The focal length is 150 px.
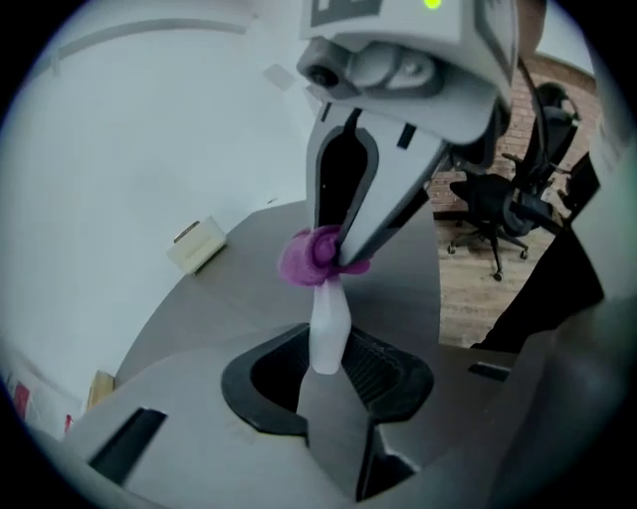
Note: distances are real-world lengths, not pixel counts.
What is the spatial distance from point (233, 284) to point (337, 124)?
0.34m

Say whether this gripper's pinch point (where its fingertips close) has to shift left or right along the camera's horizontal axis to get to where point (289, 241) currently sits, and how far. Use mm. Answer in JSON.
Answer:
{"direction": "left", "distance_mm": 85}

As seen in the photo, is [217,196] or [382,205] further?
[217,196]

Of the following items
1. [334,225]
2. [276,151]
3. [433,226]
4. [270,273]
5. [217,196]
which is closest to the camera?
[334,225]

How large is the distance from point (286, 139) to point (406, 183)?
1.14m

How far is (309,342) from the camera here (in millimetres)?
72

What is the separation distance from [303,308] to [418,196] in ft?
0.60

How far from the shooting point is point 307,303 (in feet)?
0.66

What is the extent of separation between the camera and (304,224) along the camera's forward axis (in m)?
0.40

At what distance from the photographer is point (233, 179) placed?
665 mm

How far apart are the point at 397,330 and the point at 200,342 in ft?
1.05

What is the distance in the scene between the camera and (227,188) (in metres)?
0.65

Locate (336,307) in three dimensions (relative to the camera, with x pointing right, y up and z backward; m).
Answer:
(0.008, -0.029, -0.075)

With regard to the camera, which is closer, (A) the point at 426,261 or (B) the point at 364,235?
(B) the point at 364,235

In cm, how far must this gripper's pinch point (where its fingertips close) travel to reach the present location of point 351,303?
7.4

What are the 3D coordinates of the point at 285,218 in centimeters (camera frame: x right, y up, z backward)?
(-12.2, 11.7, -49.7)

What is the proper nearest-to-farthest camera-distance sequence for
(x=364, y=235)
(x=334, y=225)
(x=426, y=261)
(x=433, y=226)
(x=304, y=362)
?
(x=304, y=362) < (x=364, y=235) < (x=334, y=225) < (x=426, y=261) < (x=433, y=226)

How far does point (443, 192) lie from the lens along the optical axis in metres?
1.05

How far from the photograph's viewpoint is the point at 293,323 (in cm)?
18.4

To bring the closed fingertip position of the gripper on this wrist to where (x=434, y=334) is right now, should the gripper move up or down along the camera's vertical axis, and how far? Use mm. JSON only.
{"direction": "down", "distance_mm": 26}

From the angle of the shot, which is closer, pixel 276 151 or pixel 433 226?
pixel 433 226

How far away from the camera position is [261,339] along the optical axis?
0.18m

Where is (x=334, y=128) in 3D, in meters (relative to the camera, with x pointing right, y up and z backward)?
(0.011, 0.095, -0.096)

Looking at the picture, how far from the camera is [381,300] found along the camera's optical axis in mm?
164

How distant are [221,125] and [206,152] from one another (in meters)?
0.18

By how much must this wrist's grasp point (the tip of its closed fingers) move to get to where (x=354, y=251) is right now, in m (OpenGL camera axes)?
(0.016, 0.054, 0.003)

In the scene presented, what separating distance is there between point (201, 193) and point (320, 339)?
31.18 inches
